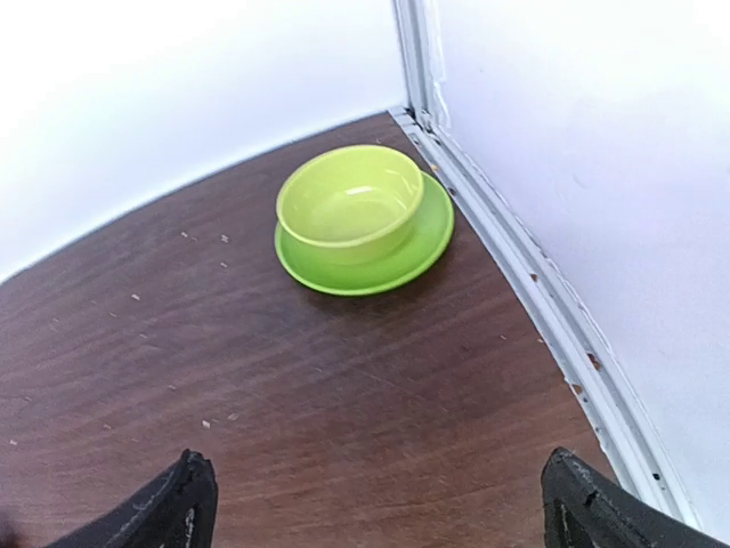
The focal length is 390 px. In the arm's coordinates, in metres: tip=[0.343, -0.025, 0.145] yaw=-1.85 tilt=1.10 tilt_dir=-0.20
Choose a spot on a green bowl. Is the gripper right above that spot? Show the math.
Green bowl: pixel (348, 204)
Where the gripper would land: (417, 509)
Error right in the picture: about -0.038 m
Error up in the picture: about 0.236 m
Picture right, in the arm's axes = (cos(yaw), sin(yaw)) = (cos(-1.85), sin(-1.85)) = (-0.276, -0.961)
Picture up, in the arm's axes = (-sin(yaw), cos(yaw)) = (0.961, -0.276)
Move = error right * picture right + error up * picture up = -0.038 * (-0.276, -0.961) + 0.236 * (0.961, -0.276) = (0.237, -0.029) m
Goal = tip + move = (0.343, -0.025) + (0.237, -0.029) = (0.580, -0.054) m
Length of the move = sqrt(0.237^2 + (-0.029)^2) = 0.239 m
Lined up (within 0.02 m)? 0.239 >= 0.02, so no
